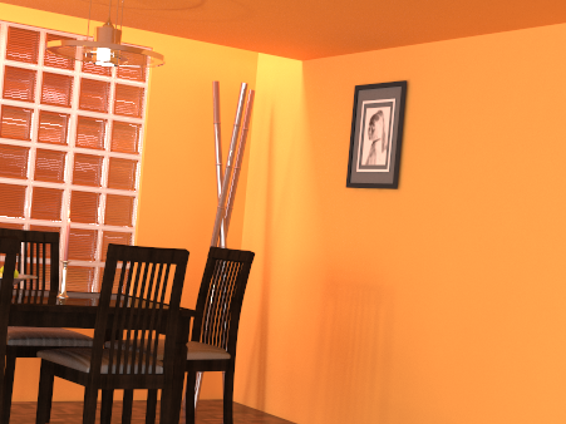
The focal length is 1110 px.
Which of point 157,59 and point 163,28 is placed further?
point 163,28

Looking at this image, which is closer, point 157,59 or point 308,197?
point 157,59

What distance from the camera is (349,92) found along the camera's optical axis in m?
5.03

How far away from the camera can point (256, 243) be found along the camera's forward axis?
5.61 m

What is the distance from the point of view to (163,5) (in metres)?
4.34

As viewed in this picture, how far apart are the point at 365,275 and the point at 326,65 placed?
1045 mm

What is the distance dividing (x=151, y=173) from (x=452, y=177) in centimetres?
169

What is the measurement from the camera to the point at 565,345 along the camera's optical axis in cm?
381

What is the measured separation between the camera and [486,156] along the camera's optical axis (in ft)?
13.9

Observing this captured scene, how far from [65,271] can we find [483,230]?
1.57m

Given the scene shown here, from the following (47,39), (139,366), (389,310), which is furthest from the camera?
(47,39)

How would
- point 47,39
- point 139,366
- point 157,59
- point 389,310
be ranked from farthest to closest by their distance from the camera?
point 47,39 > point 389,310 > point 157,59 > point 139,366

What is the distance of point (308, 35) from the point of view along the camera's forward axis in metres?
4.69

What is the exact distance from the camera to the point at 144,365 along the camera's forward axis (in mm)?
3707

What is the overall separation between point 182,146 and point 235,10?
1.35 meters

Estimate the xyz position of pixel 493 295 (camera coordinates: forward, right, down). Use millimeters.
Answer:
(4129, 789, 312)

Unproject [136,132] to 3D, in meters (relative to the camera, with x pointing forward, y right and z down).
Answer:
(5.42, -0.71, -0.38)

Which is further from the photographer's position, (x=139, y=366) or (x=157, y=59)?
(x=157, y=59)

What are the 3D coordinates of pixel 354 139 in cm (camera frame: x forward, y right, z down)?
(494, 32, -32)

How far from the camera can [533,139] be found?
4023 millimetres

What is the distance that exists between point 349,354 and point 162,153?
55.5 inches

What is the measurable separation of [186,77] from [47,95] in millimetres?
717

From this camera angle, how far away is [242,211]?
18.8 ft
